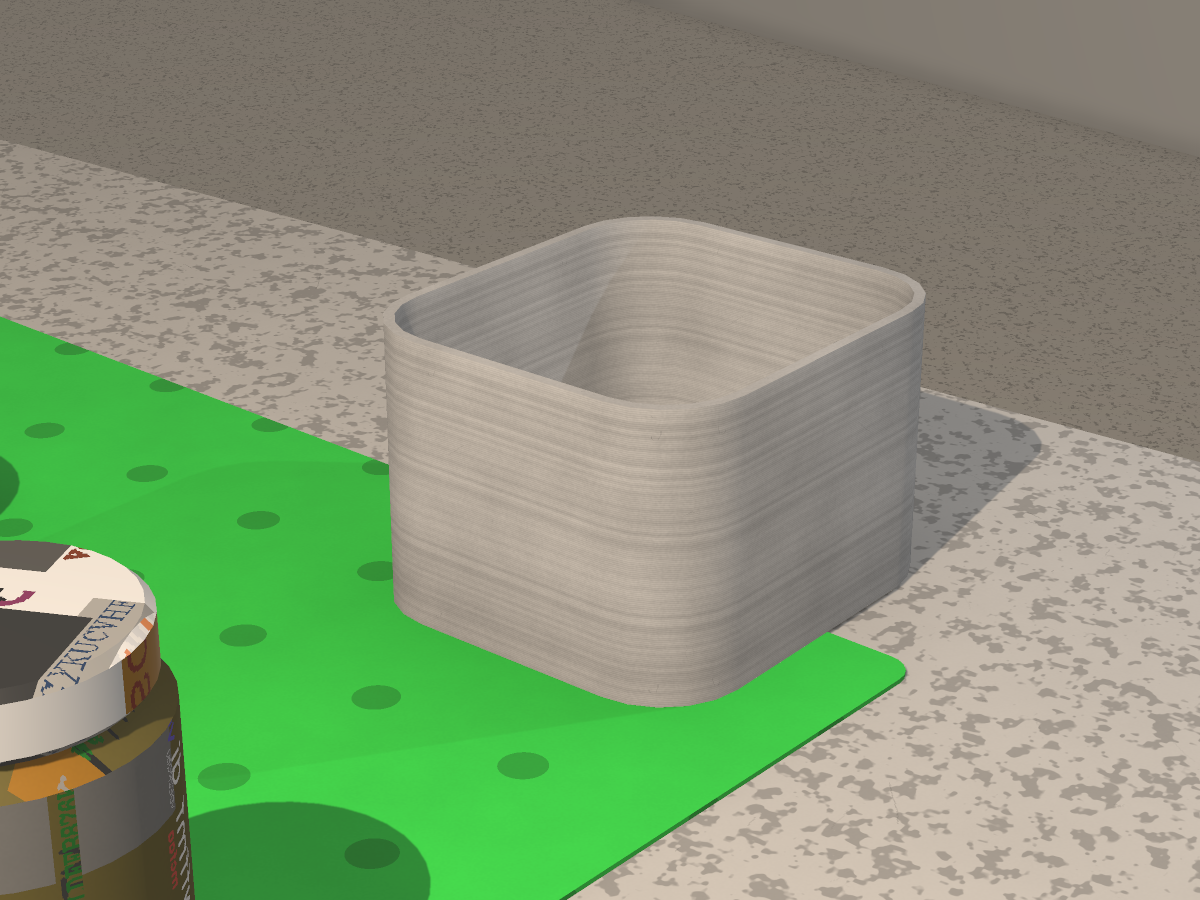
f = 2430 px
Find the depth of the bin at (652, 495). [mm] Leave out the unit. 611
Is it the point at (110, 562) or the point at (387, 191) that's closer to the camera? point at (110, 562)
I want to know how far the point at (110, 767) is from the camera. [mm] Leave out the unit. 428
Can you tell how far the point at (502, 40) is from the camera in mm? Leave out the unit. 4160
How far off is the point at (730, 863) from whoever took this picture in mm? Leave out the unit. 571
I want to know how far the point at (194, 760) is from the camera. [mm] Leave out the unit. 611
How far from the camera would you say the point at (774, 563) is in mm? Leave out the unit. 642
